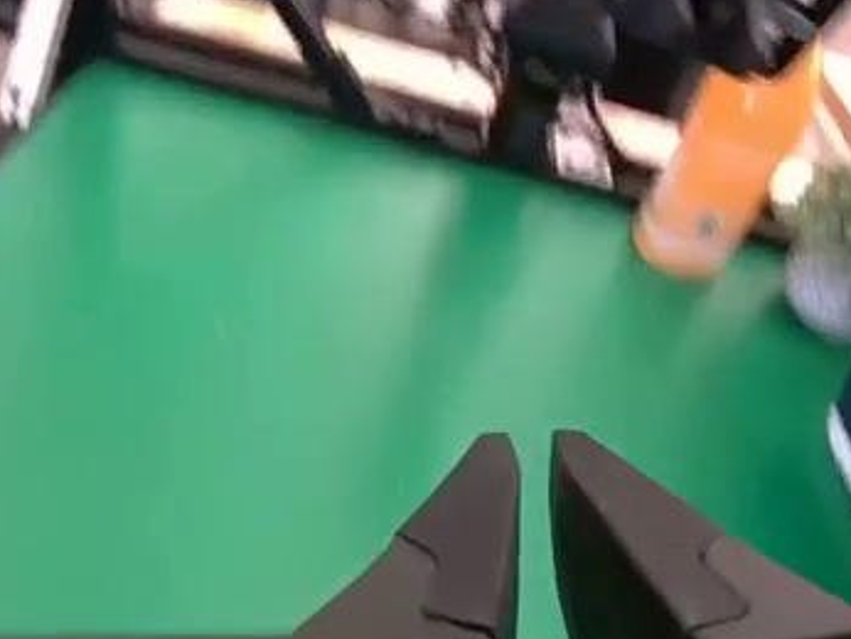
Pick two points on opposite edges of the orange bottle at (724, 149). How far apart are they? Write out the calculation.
Actual size: about 7.3 cm
Edges: (681, 128), (771, 173)
Apparent size = sqrt((771 - 681)^2 + (173 - 128)^2) = 101 px
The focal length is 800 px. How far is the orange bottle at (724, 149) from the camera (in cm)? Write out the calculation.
Depth = focal length * actual size / apparent size = 800 * 7.3 / 101 = 57.8 cm
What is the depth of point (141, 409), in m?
0.42
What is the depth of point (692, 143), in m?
0.59
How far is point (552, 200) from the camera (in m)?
0.68
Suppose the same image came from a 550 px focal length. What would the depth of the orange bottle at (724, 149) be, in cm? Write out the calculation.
Depth = focal length * actual size / apparent size = 550 * 7.3 / 101 = 39.8 cm
